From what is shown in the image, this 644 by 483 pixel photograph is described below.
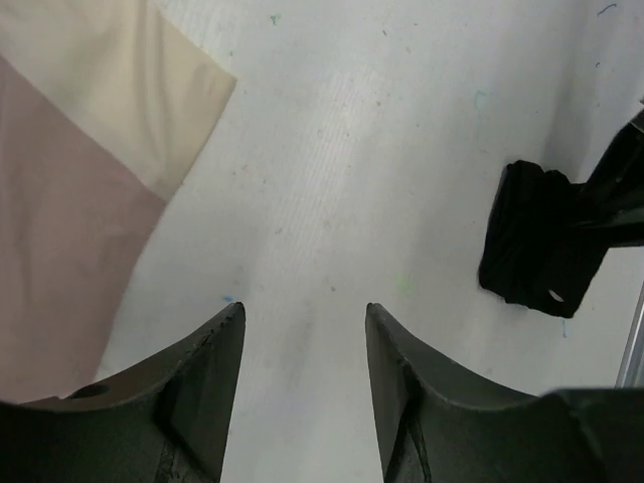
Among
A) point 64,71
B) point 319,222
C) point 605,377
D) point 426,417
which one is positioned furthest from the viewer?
point 605,377

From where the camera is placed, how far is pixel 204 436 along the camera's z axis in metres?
0.09

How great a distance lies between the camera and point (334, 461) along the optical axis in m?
0.25

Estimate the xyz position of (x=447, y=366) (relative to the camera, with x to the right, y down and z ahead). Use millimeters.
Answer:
(26, 27, 87)

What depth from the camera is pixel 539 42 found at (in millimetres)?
290

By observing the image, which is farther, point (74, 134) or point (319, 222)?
point (319, 222)

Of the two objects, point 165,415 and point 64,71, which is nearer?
point 165,415

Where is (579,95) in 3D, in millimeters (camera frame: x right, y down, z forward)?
(199, -119, 308)

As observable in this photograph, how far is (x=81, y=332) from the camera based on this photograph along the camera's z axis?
190 mm

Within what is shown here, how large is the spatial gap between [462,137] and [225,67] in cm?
16.1

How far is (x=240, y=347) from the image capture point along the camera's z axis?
136 mm

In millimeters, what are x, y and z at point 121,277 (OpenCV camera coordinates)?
(-105, 16, 197)

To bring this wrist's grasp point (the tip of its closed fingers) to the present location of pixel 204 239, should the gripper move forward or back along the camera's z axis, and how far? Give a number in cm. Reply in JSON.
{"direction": "forward", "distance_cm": 6.5}

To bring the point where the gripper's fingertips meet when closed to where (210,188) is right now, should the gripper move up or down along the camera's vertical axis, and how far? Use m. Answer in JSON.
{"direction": "up", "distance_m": 0.055}

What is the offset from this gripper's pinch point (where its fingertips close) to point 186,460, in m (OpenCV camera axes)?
(-0.022, 0.021, -0.067)

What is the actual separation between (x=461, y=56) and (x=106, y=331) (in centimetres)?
27.5

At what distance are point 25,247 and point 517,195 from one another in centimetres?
29.3

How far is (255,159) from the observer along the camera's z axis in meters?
0.22

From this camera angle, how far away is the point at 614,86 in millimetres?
322

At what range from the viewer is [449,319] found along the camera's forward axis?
0.903 ft

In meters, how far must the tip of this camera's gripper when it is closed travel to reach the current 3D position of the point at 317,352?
0.10

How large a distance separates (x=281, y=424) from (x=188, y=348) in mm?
161

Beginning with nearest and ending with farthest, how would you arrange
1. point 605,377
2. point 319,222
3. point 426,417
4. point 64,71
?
1. point 426,417
2. point 64,71
3. point 319,222
4. point 605,377

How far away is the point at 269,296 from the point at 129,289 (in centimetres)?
7.4

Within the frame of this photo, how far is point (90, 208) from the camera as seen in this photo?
18.8 cm

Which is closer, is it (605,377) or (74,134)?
(74,134)
